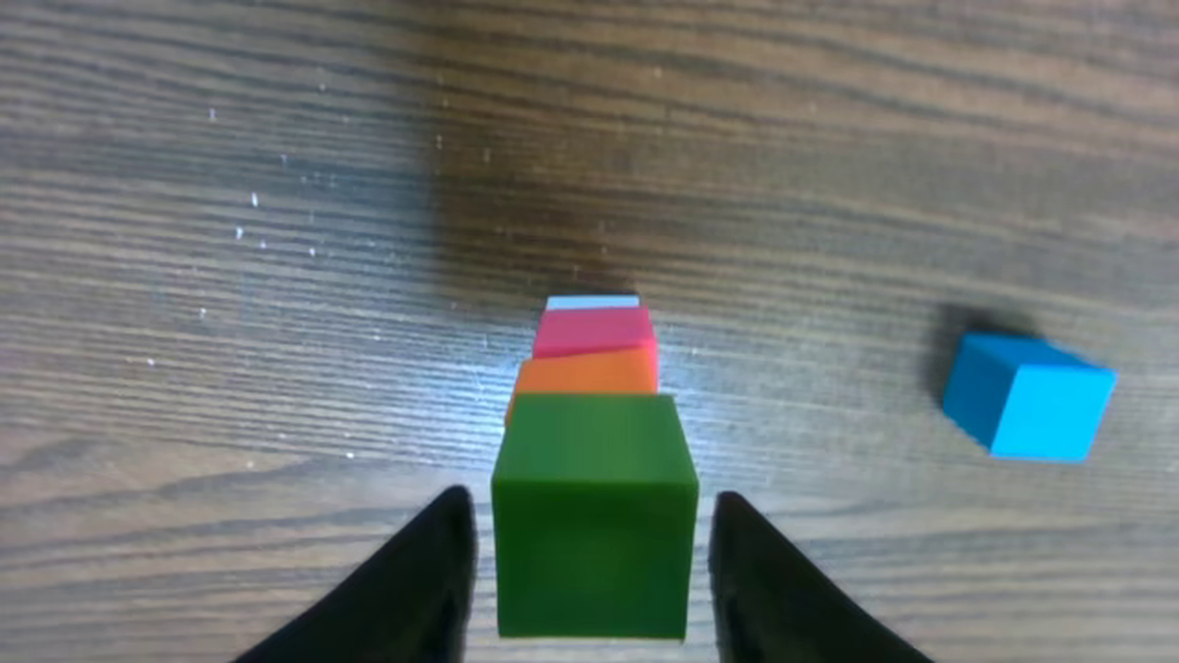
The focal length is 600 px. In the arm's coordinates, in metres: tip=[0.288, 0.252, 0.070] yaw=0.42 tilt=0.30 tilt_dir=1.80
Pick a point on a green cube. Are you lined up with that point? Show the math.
Green cube: at (594, 542)
Going straight down, the gripper lands at: (593, 516)
Offset right in the picture ≈ 0.001 m
Offset up in the picture ≈ 0.006 m, after correcting for the viewing angle (in raw pixels, the point is below the landing spot)
Picture right, in the arm's axes = (cos(yaw), sin(yaw)) = (cos(0.42), sin(0.42)) = (0.913, 0.408)
Picture up, in the arm's axes = (-sin(yaw), cos(yaw)) = (-0.408, 0.913)
Move = offset right × picture right + offset up × picture up = 0.001 × (0.913, 0.408) + 0.006 × (-0.408, 0.913) = (-0.002, 0.006) m
Goal = tip + move = (0.288, 0.252) + (-0.002, 0.006) = (0.286, 0.258) m
Distance to move = √((-0.002)² + 0.006²) = 0.006 m
Lined up (within 0.02 m)? 0.006 < 0.02, so yes
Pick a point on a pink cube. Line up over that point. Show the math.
Pink cube: at (594, 332)
Going straight down, the gripper lands at: (593, 516)
Offset right in the picture ≈ 0.001 m
Offset up in the picture ≈ 0.019 m
Picture right, in the arm's axes = (cos(yaw), sin(yaw)) = (cos(0.42), sin(0.42)) = (0.913, 0.408)
Picture up, in the arm's axes = (-sin(yaw), cos(yaw)) = (-0.408, 0.913)
Move = offset right × picture right + offset up × picture up = 0.001 × (0.913, 0.408) + 0.019 × (-0.408, 0.913) = (-0.007, 0.018) m
Goal = tip + move = (0.288, 0.252) + (-0.007, 0.018) = (0.281, 0.270) m
Distance to move = √((-0.007)² + 0.018²) = 0.019 m
Lined up before moving (within 0.02 m)? 0.019 < 0.02, so yes
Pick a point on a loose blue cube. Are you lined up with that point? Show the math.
Loose blue cube: at (1030, 395)
Going straight down, the gripper lands at: (593, 516)
Offset right in the picture ≈ 0.114 m
Offset up in the picture ≈ -0.006 m, after correcting for the viewing angle (in raw pixels, the point is above the landing spot)
Picture right, in the arm's axes = (cos(yaw), sin(yaw)) = (cos(0.42), sin(0.42)) = (0.913, 0.408)
Picture up, in the arm's axes = (-sin(yaw), cos(yaw)) = (-0.408, 0.913)
Move = offset right × picture right + offset up × picture up = 0.114 × (0.913, 0.408) + (-0.006) × (-0.408, 0.913) = (0.107, 0.041) m
Goal = tip + move = (0.288, 0.252) + (0.107, 0.041) = (0.395, 0.293) m
Distance to move = √(0.107² + 0.041²) = 0.115 m
Lined up (within 0.02 m)? 0.115 ≥ 0.02, so no
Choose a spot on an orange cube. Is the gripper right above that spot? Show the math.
Orange cube: at (586, 374)
Going straight down, the gripper lands at: (593, 516)
Offset right in the picture ≈ -0.001 m
Offset up in the picture ≈ 0.018 m
Picture right, in the arm's axes = (cos(yaw), sin(yaw)) = (cos(0.42), sin(0.42)) = (0.913, 0.408)
Picture up, in the arm's axes = (-sin(yaw), cos(yaw)) = (-0.408, 0.913)
Move = offset right × picture right + offset up × picture up = -0.001 × (0.913, 0.408) + 0.018 × (-0.408, 0.913) = (-0.008, 0.016) m
Goal = tip + move = (0.288, 0.252) + (-0.008, 0.016) = (0.280, 0.268) m
Distance to move = √((-0.008)² + 0.016²) = 0.018 m
Lined up (within 0.02 m)? 0.018 < 0.02, so yes
